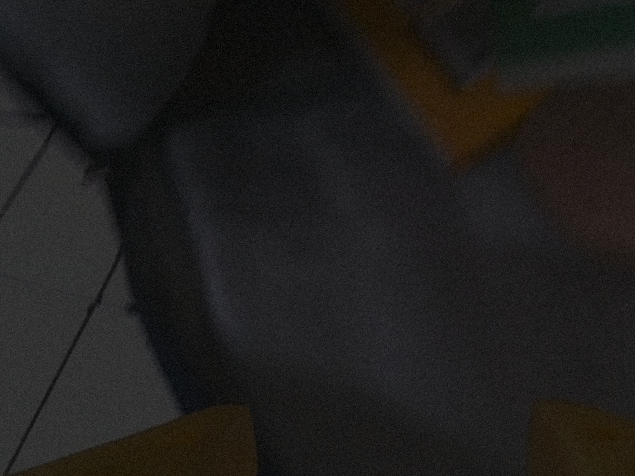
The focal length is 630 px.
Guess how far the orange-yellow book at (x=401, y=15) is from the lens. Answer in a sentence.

In camera coordinates, the orange-yellow book at (x=401, y=15) has a depth of 8.1 inches.

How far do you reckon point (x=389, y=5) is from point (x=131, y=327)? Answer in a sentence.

In the real scene, point (x=389, y=5) and point (x=131, y=327) are separated by 7.3 inches, point to point.

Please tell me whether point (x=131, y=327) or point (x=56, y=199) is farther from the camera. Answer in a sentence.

Between point (x=131, y=327) and point (x=56, y=199), the greater distance from the camera belongs to point (x=56, y=199).

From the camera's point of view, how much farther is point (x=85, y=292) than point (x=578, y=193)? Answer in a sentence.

The depth gap between point (x=578, y=193) and the farther point (x=85, y=292) is 6.3 inches.

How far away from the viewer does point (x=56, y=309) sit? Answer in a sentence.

The camera sees point (x=56, y=309) at a depth of 12.7 inches.

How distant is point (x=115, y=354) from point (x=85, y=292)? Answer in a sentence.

The estimated distance from point (x=115, y=354) to point (x=85, y=292) is 1.7 inches.

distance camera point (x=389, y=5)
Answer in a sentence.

Seen from the camera, point (x=389, y=5) lies at a depth of 8.2 inches.

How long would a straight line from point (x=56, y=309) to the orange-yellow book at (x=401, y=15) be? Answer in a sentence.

The direct distance between point (x=56, y=309) and the orange-yellow book at (x=401, y=15) works out to 8.8 inches.

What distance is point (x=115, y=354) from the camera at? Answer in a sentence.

Relative to the camera, point (x=115, y=354) sits at a depth of 11.6 inches.

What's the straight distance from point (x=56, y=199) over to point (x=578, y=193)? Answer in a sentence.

Point (x=56, y=199) and point (x=578, y=193) are 11.6 inches apart.

